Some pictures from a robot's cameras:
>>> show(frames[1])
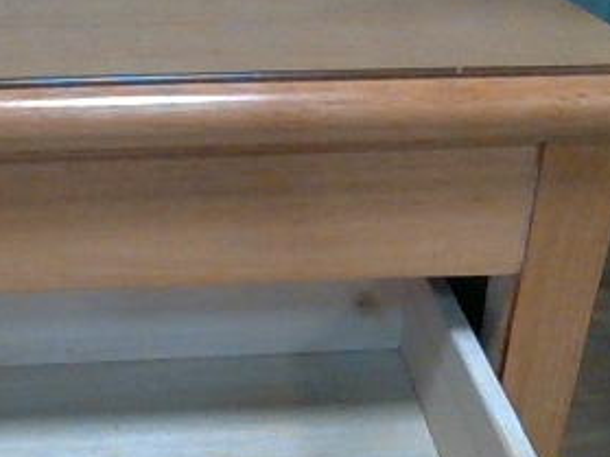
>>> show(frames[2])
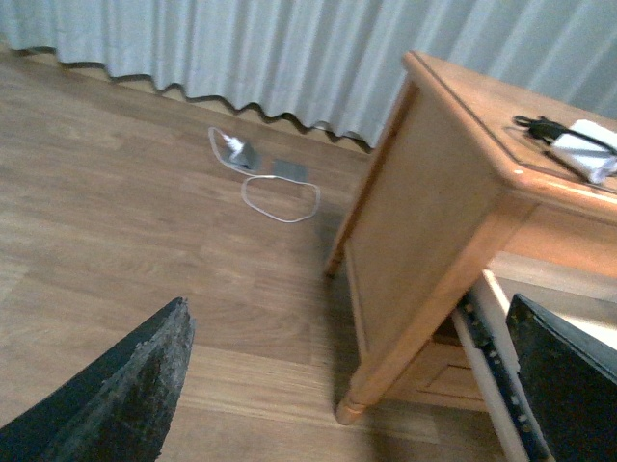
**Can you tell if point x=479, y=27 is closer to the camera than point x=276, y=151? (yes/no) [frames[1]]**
No.

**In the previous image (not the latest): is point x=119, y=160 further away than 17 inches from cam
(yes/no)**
No.

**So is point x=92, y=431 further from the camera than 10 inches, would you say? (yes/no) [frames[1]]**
Yes.

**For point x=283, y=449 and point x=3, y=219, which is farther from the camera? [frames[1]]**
Point x=283, y=449.

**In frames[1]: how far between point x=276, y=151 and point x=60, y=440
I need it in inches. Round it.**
8 inches.

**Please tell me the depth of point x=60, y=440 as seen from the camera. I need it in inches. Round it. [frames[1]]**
17 inches.

